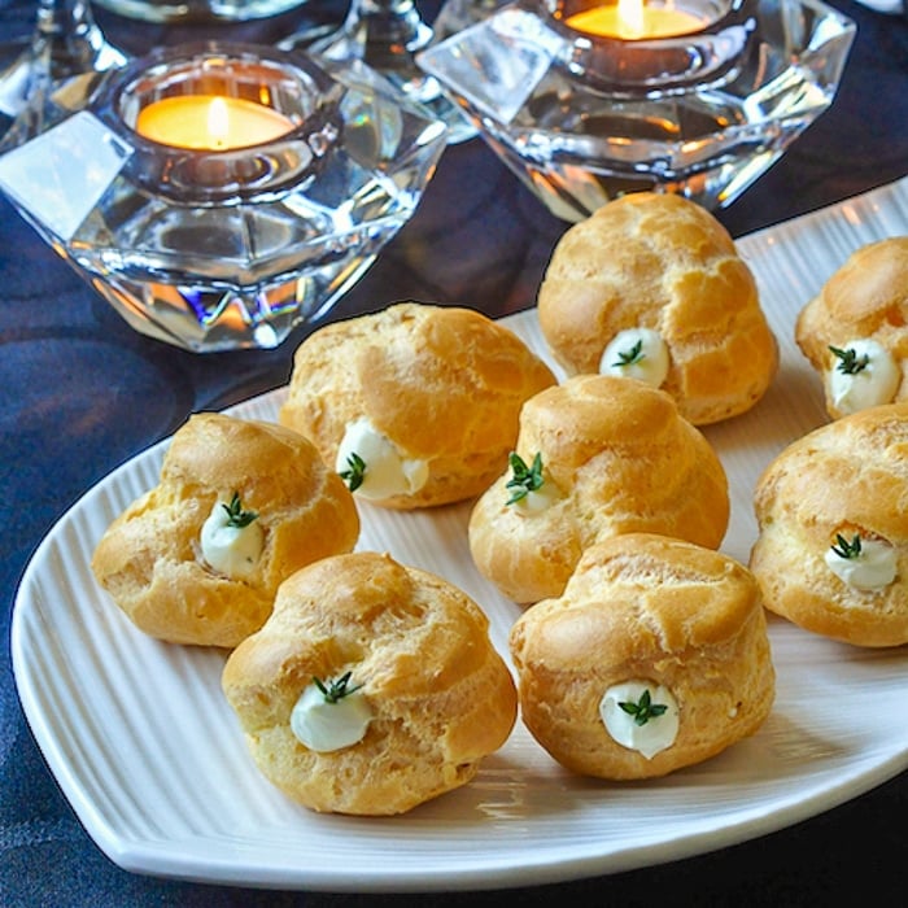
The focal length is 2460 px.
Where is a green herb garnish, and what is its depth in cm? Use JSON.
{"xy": [524, 476], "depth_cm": 46.2}
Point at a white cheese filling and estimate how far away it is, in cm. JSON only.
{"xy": [379, 463], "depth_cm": 48.4}
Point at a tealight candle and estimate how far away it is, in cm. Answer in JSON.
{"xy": [210, 122], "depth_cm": 56.0}
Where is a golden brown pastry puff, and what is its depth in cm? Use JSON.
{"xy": [370, 688], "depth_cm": 41.2}
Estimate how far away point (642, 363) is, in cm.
50.3
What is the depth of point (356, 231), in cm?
53.5
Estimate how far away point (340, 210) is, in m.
0.545
